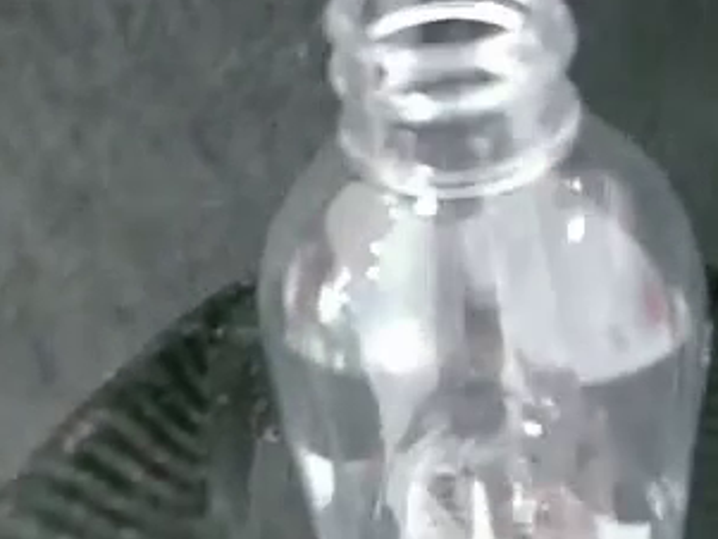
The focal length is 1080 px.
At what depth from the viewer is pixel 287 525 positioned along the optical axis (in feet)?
0.558

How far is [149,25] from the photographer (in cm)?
13.3

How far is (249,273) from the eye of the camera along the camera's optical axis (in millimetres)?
150

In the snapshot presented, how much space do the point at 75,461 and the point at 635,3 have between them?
79 mm

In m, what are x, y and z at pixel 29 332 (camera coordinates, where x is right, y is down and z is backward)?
(-0.046, 0.009, -0.158)

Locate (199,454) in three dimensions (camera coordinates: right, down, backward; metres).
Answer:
(-0.015, 0.017, -0.104)

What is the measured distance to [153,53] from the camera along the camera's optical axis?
0.443 ft

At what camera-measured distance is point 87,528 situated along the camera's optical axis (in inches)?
3.77

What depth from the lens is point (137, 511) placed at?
9.8cm

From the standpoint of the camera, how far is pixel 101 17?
0.133 m

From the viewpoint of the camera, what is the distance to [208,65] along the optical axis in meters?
0.135

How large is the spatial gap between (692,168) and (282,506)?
0.259 ft

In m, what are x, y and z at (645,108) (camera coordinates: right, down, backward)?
(0.036, -0.020, -0.131)

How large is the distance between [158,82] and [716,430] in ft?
0.258

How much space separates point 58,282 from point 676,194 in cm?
8.4

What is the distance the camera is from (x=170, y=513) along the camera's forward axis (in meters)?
0.098
